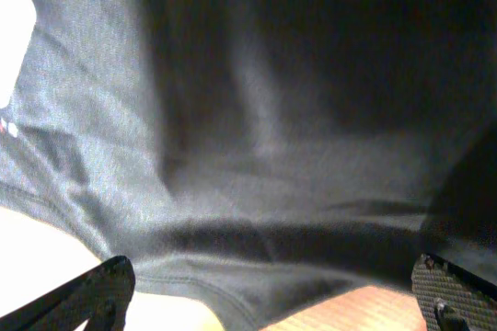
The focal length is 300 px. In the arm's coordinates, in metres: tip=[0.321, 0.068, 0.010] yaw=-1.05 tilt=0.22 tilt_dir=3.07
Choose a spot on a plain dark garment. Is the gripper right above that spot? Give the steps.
Plain dark garment: at (270, 143)
Going straight down, the gripper lands at: (279, 219)
Gap right in the picture ~ -0.004 m
Gap up in the picture ~ 0.033 m
Picture right, in the arm's axes = (cos(yaw), sin(yaw)) = (cos(-1.05), sin(-1.05)) = (0.498, -0.867)
Picture up, in the arm's axes = (-sin(yaw), cos(yaw)) = (0.867, 0.498)
Move = gap right * picture right + gap up * picture up = -0.004 * (0.498, -0.867) + 0.033 * (0.867, 0.498) = (0.027, 0.020) m
New position = tip + move = (0.321, 0.068) + (0.027, 0.020) = (0.348, 0.088) m
Distance to move = sqrt(0.027**2 + 0.020**2) = 0.034 m
Lined up (within 0.02 m)? 0.034 >= 0.02, so no
